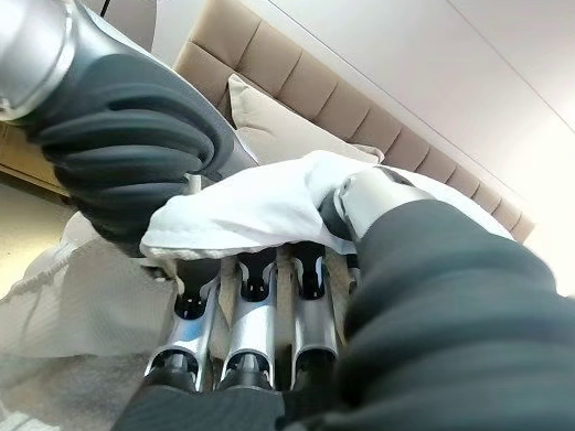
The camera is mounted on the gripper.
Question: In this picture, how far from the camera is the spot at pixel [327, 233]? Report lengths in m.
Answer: 0.09

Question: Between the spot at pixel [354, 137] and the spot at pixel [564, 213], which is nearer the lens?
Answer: spot at pixel [354, 137]

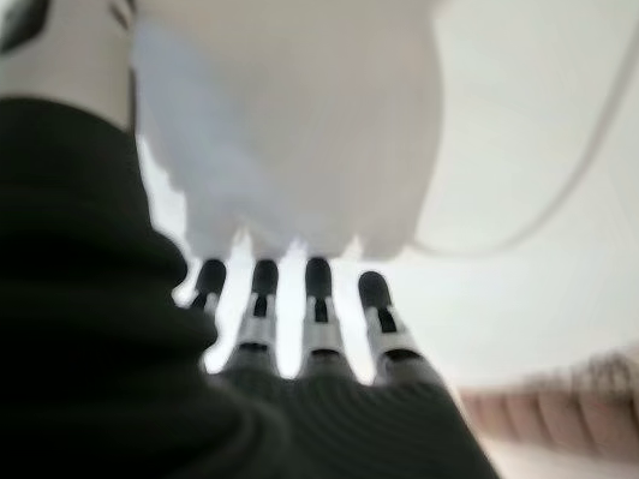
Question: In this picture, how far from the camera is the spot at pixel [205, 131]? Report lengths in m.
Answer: 0.11

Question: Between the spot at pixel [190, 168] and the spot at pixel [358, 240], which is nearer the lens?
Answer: spot at pixel [190, 168]

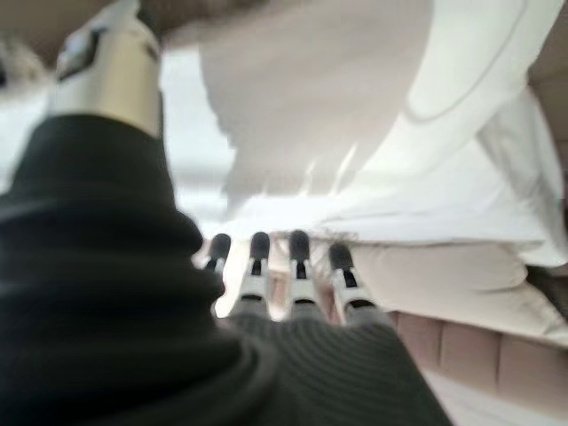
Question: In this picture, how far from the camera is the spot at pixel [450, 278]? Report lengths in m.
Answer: 0.83

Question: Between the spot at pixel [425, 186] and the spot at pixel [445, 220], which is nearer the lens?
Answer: spot at pixel [425, 186]

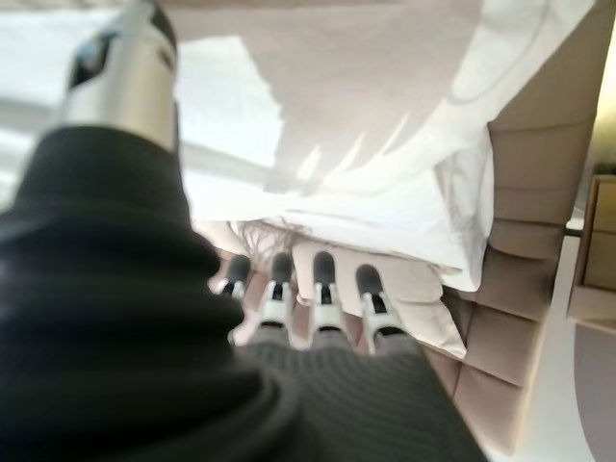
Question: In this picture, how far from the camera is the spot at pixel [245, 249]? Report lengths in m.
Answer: 1.32

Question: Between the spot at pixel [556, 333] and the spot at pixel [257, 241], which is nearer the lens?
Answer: spot at pixel [556, 333]

